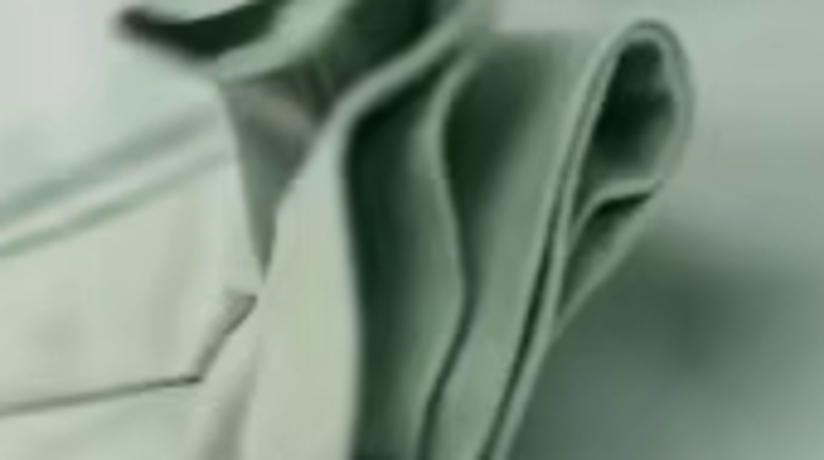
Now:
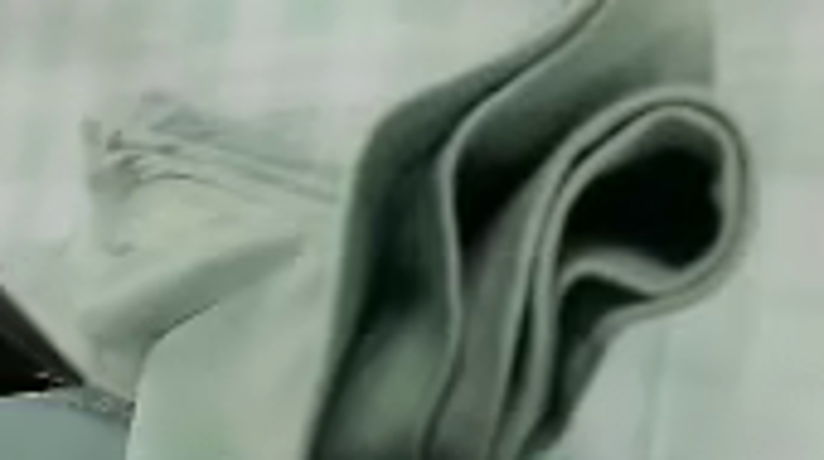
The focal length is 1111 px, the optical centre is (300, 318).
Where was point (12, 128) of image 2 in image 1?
out of view
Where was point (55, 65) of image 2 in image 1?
out of view
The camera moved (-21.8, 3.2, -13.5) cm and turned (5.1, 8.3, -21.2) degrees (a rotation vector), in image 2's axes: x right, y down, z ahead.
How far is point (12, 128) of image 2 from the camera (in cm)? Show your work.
Same point in image 1: out of view, so can't triangulate
Depth ≈ 74.1 cm
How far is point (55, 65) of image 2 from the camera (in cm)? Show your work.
Same point in image 1: out of view, so can't triangulate
Depth ≈ 71.7 cm
